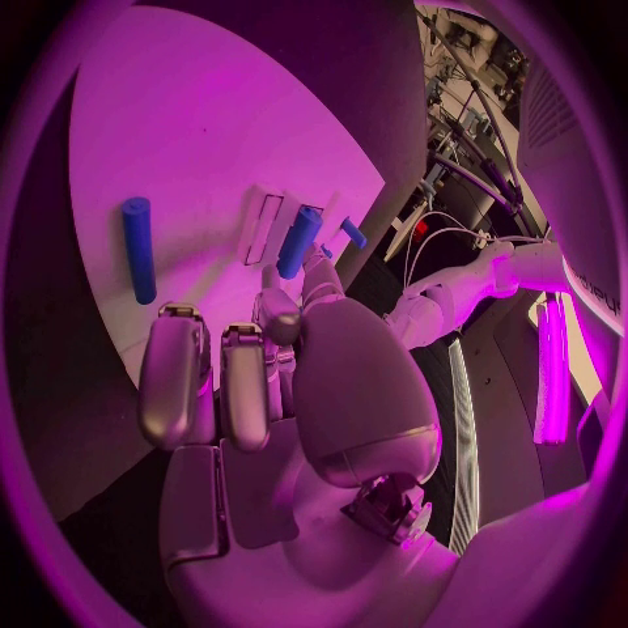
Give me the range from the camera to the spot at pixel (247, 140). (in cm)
Approx. 8.3 cm.
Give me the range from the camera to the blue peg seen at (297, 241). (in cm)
Approx. 15.4 cm.
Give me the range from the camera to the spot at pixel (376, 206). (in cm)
Approx. 34.6 cm.
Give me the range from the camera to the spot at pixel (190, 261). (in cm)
Approx. 10.8 cm.
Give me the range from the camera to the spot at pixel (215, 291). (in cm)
Approx. 15.0 cm.
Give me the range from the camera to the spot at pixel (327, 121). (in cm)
Approx. 11.0 cm.
